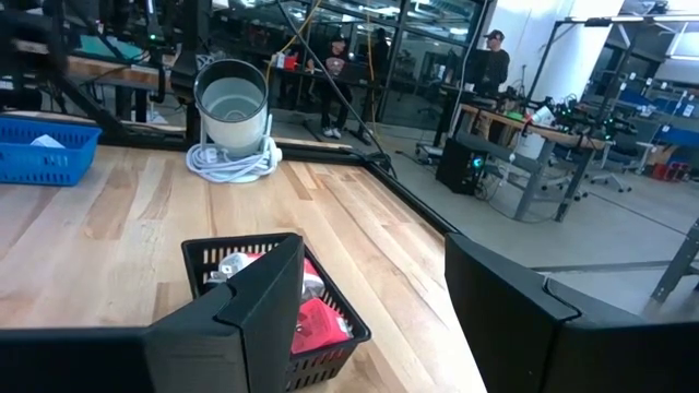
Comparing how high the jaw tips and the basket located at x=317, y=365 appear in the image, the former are higher.
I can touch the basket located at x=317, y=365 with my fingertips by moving 33 millimeters to the left, 147 millimeters down and 99 millimeters forward.
